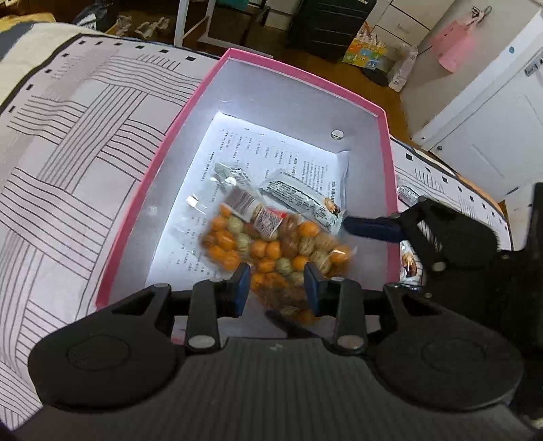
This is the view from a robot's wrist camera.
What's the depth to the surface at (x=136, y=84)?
Roughly 12.0 inches
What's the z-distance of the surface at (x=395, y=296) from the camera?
Roughly 3.3 inches
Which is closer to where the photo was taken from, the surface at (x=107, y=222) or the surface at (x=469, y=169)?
The surface at (x=107, y=222)
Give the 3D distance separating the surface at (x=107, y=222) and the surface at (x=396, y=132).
Roughly 54.3 inches
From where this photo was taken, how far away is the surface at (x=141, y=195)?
Roughly 6.2 inches
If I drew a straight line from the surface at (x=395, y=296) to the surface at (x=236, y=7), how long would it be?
Roughly 55.5 inches
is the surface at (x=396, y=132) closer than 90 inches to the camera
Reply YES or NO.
YES
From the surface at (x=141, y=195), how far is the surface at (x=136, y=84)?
Roughly 10.1 inches
